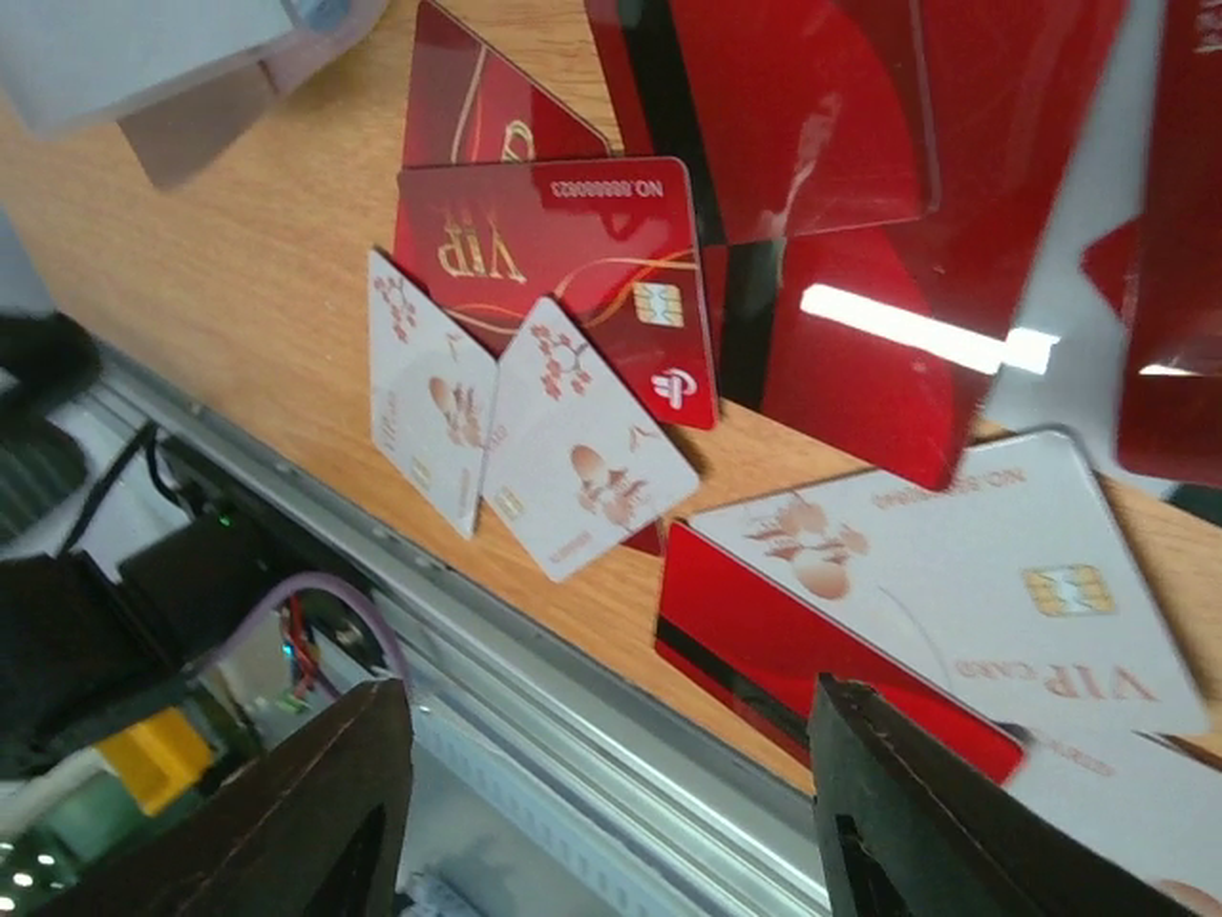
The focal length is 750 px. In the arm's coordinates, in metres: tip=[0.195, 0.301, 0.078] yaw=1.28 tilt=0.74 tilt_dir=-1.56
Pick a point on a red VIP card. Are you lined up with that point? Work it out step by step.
Red VIP card: pixel (791, 109)
Going straight down, the gripper lands at: (856, 469)
Offset right in the image ~ -0.021 m
Offset up in the image ~ 0.057 m
Image right, in the arm's axes = (cos(yaw), sin(yaw)) = (cos(1.28), sin(1.28)) = (0.287, 0.958)
Image up, in the arm's axes = (-sin(yaw), cos(yaw)) = (-0.958, 0.287)
Move = offset right * image right + offset up * image up = -0.021 * (0.287, 0.958) + 0.057 * (-0.958, 0.287) = (-0.061, -0.004) m
Target = tip + move = (0.195, 0.301) + (-0.061, -0.004) = (0.134, 0.297) m
Distance to move = sqrt((-0.061)**2 + (-0.004)**2) = 0.061 m
Lined up (within 0.02 m)? 0.061 >= 0.02, so no
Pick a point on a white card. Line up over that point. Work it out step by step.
White card: pixel (583, 469)
Going straight down, the gripper lands at: (856, 469)
Offset right in the image ~ -0.066 m
Offset up in the image ~ -0.033 m
Image right, in the arm's axes = (cos(yaw), sin(yaw)) = (cos(1.28), sin(1.28)) = (0.287, 0.958)
Image up, in the arm's axes = (-sin(yaw), cos(yaw)) = (-0.958, 0.287)
Move = offset right * image right + offset up * image up = -0.066 * (0.287, 0.958) + (-0.033) * (-0.958, 0.287) = (0.013, -0.073) m
Target = tip + move = (0.195, 0.301) + (0.013, -0.073) = (0.208, 0.228) m
Distance to move = sqrt(0.013**2 + (-0.073)**2) = 0.074 m
Lined up already (within 0.02 m)? 0.074 >= 0.02, so no
